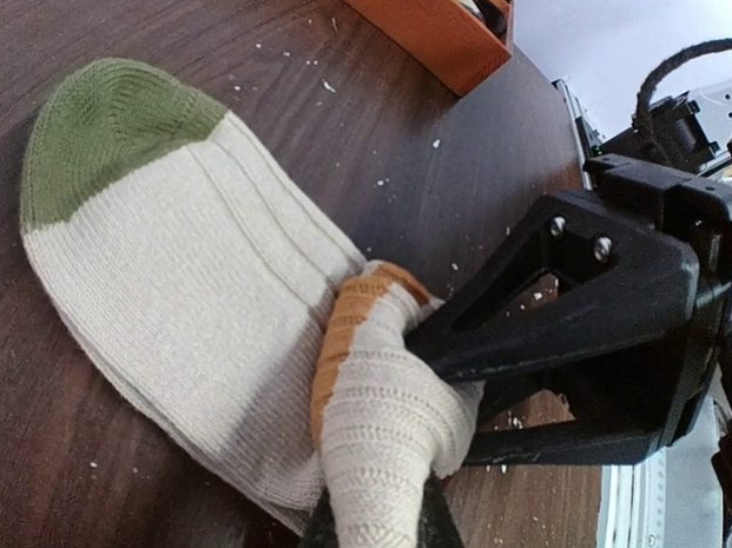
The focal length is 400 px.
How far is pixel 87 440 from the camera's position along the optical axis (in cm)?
7.3

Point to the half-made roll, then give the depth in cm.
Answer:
[378,402], 8.2 cm

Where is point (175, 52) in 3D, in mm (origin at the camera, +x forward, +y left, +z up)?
(129, 76, 88)

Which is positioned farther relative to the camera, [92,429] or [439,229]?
[439,229]

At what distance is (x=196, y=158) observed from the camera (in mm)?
98

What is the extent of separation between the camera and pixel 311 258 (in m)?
0.117

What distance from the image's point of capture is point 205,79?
13.3 cm

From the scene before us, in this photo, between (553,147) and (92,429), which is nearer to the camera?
(92,429)

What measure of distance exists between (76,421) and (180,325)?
0.121 ft

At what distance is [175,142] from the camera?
0.099 metres

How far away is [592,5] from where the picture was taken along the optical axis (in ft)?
1.395

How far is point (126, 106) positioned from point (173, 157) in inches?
0.90

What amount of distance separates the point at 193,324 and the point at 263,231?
0.033 metres

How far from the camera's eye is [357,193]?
157 mm

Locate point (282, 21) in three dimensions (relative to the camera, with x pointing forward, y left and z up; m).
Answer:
(0.174, 0.044, 0.131)

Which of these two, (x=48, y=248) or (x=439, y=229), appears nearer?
(x=48, y=248)

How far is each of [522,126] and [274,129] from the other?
0.248 m

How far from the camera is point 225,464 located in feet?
0.276
